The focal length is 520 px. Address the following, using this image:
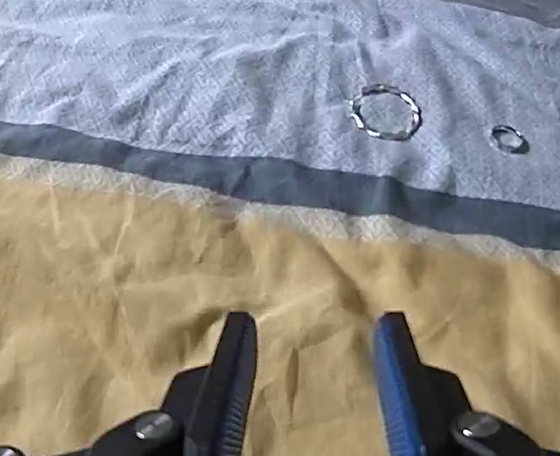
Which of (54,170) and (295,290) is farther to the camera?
(54,170)

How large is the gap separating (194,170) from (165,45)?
0.10 metres

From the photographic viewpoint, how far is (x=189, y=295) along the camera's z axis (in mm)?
219

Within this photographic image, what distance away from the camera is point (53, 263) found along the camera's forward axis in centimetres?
22.2

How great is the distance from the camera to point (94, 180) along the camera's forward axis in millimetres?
248

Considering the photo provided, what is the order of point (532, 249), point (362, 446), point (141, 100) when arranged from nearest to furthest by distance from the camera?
1. point (362, 446)
2. point (532, 249)
3. point (141, 100)

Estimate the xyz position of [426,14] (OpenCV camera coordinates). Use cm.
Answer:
(10.6, -15.5, 34.6)

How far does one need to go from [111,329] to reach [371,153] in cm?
15.6

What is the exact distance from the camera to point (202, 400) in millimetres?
87

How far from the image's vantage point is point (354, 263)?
0.23 m

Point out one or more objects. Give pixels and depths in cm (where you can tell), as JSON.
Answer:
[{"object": "twisted silver bracelet", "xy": [385, 112]}, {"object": "striped quilt", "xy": [70, 265], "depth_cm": 22.2}, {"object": "small silver ring", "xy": [511, 139]}]

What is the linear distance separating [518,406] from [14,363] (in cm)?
21.4

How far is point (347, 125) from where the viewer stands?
0.28 metres

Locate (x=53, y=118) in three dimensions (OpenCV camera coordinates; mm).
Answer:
(-128, -59, 270)

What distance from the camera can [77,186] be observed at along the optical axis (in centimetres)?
24.6

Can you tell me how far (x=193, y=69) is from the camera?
0.971 feet

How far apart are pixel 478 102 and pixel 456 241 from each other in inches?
4.18

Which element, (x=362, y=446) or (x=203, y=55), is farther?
(x=203, y=55)
